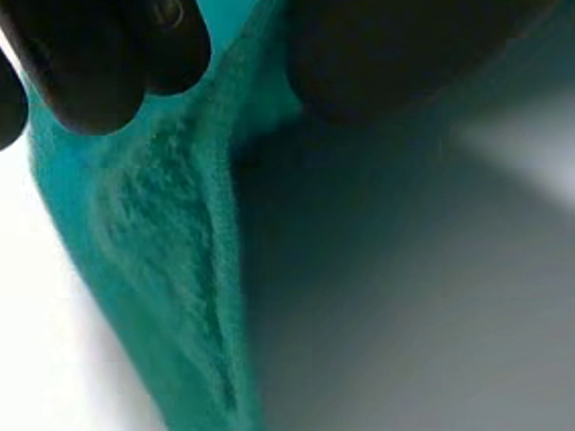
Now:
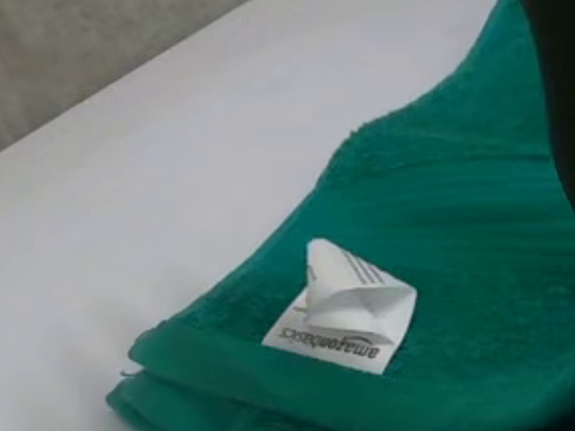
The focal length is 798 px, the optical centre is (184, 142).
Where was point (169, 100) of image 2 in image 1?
out of view
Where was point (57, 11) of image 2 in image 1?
out of view
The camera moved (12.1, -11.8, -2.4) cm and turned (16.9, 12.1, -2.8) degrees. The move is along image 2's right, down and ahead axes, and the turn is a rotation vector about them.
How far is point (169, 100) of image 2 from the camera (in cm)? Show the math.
Same point in image 1: out of view, so can't triangulate
Depth by eye ≈ 61.0 cm
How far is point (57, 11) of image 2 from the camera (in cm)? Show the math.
Same point in image 1: out of view, so can't triangulate
Depth by eye ≈ 70.1 cm
